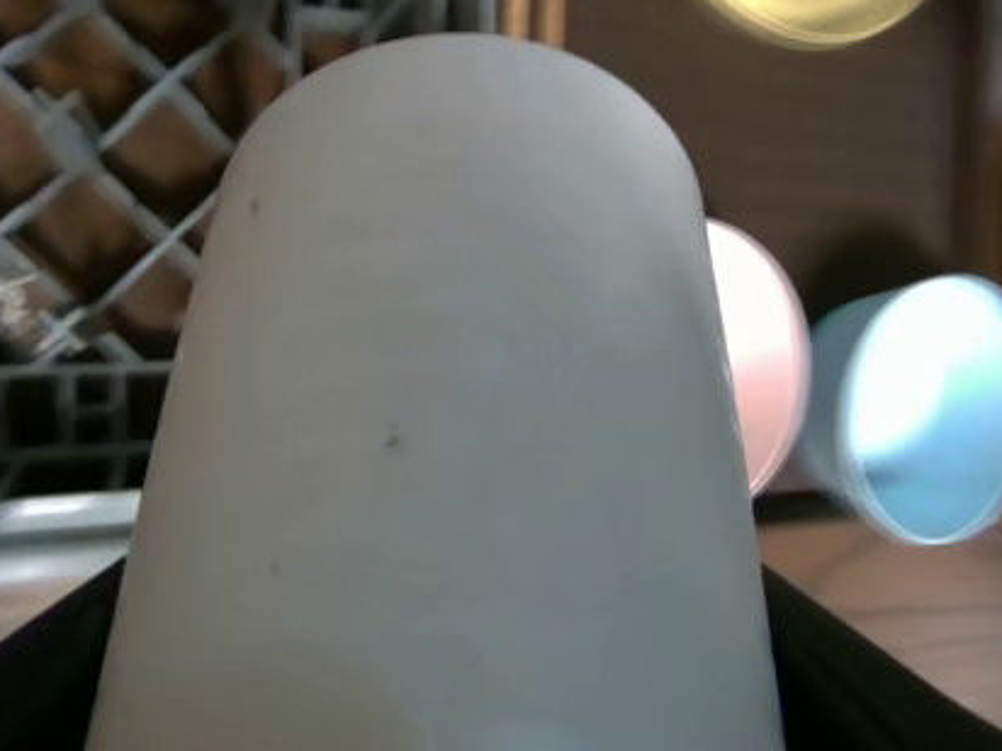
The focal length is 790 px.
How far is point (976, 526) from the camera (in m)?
0.358
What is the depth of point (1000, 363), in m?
0.372
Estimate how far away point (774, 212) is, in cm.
37.0
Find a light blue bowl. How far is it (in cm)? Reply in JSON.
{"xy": [927, 414], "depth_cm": 39.8}
